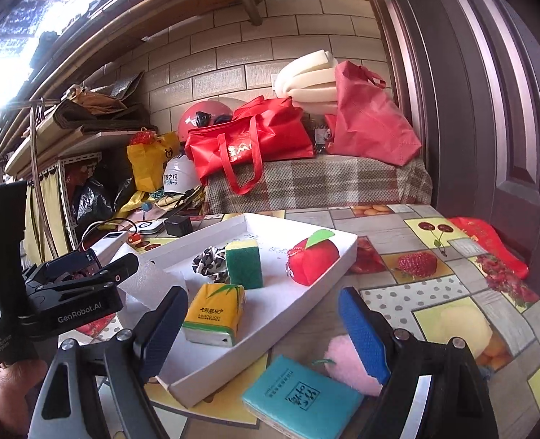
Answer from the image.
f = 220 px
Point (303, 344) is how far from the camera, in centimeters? 19
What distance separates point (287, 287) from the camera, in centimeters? 28
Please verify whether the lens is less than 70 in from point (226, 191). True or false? True
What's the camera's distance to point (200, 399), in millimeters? 130
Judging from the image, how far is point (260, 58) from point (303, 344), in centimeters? 110
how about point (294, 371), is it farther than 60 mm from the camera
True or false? True
